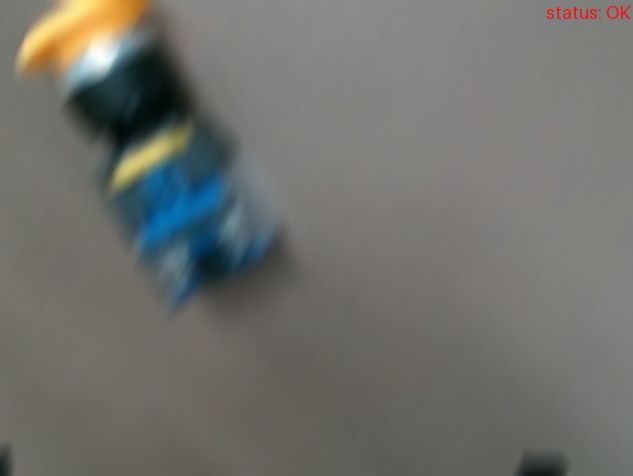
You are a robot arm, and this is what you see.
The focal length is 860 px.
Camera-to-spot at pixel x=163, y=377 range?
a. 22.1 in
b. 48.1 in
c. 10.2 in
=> c. 10.2 in
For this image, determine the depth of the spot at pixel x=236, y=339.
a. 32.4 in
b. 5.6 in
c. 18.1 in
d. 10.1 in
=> d. 10.1 in
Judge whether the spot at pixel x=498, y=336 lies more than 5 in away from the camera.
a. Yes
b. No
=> a. Yes
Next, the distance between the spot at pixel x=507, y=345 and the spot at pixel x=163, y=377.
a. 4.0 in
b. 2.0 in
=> a. 4.0 in
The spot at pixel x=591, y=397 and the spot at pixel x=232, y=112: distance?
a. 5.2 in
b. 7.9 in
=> a. 5.2 in
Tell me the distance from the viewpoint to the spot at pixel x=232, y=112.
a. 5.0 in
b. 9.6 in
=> b. 9.6 in
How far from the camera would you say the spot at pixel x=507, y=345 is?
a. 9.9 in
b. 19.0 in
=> a. 9.9 in
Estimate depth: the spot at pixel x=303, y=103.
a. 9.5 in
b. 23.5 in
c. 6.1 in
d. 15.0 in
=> a. 9.5 in
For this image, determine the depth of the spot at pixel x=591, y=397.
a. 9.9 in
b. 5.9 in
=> a. 9.9 in
